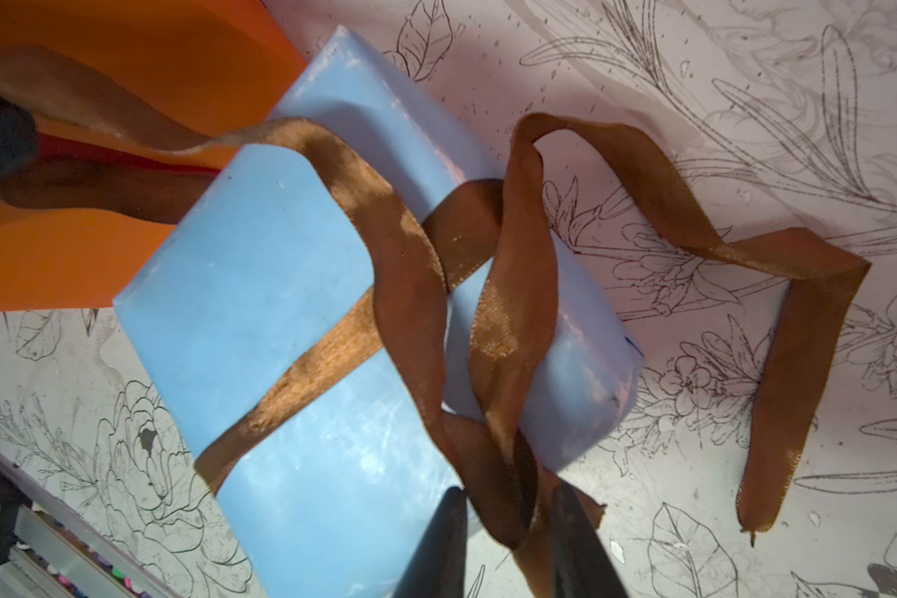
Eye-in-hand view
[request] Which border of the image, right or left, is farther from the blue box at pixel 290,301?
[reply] right
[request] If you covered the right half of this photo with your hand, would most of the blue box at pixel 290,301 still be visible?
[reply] yes
